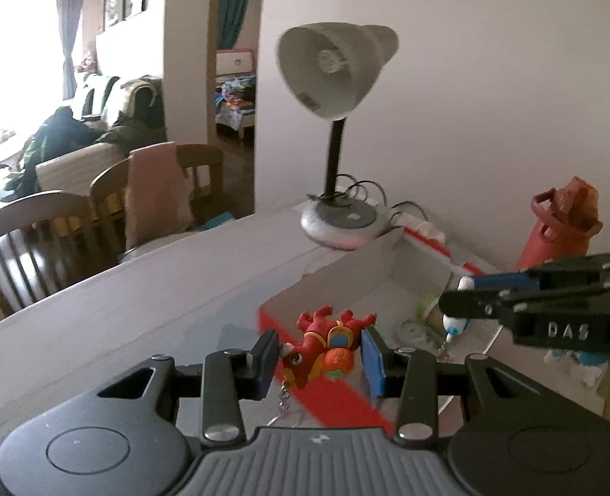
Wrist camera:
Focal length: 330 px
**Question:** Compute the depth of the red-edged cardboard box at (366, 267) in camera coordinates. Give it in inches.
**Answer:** 18.0in

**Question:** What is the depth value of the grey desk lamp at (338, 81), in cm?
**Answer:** 39.8cm

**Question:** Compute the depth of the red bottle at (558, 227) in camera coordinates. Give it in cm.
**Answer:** 32.7cm

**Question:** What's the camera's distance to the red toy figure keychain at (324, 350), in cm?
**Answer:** 14.0cm

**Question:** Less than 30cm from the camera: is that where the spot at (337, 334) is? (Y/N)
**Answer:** Y

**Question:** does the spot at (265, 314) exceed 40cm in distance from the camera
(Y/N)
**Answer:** N

